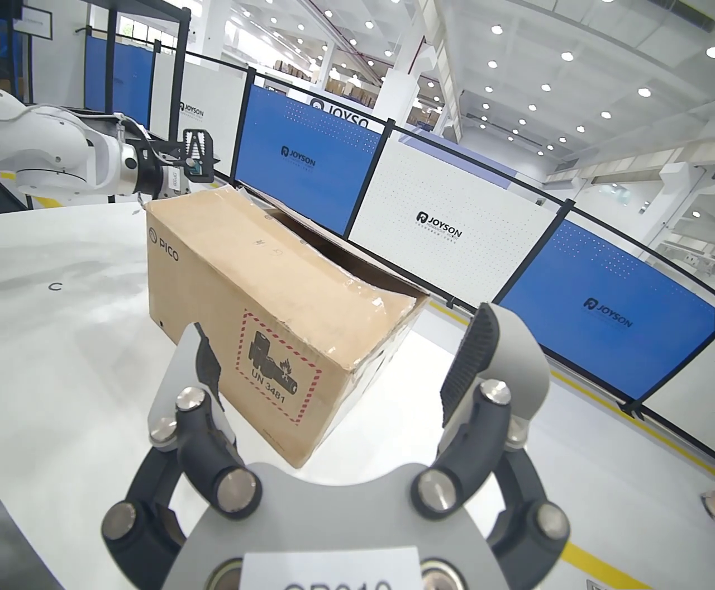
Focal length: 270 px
The range from the camera to point [95, 150] is 33.5 cm.
The estimated depth of point [151, 207] from the camera is 29.7 cm.
In this image, the depth of point [315, 173] is roughly 255.6 cm.
As far as I can tell, point [84, 528] is 20.0 cm from the camera.
Relative to the camera, point [220, 101] sits at a depth of 261.2 cm.
Seen from the camera, point [250, 178] lies at a depth of 286.5 cm.
Measured in 3D, the distance from point [315, 173] to point [174, 264] is 255.0 cm.
